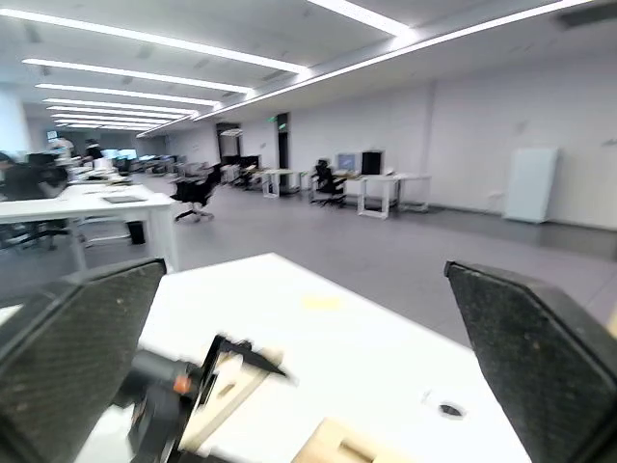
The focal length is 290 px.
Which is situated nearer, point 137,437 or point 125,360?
point 125,360

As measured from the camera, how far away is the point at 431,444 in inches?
12.98

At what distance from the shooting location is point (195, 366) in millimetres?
265

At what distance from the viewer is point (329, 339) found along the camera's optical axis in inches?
20.95

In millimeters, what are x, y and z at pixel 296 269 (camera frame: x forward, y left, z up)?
(870, 32, -63)

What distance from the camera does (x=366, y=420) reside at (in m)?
0.361

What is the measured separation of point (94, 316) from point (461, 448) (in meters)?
0.396

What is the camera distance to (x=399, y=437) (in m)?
0.338

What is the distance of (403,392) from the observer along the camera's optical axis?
408 millimetres

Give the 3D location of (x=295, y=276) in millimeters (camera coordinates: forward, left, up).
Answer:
(811, 32, -78)

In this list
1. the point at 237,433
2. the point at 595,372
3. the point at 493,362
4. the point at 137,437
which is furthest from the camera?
the point at 237,433

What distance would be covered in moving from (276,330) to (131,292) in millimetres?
501

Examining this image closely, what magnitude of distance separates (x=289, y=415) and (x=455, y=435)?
0.644 ft

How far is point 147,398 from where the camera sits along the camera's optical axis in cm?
23.2

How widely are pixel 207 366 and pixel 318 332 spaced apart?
0.314 metres

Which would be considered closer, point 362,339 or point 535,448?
point 535,448

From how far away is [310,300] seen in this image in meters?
0.677

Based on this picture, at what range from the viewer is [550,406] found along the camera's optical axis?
2.24 inches

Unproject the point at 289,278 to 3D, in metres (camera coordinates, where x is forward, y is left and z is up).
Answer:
(0.804, 0.048, -0.082)

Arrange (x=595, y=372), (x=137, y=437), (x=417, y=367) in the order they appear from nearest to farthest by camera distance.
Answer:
1. (x=595, y=372)
2. (x=137, y=437)
3. (x=417, y=367)

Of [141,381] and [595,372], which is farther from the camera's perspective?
[141,381]

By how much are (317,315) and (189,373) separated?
14.87 inches
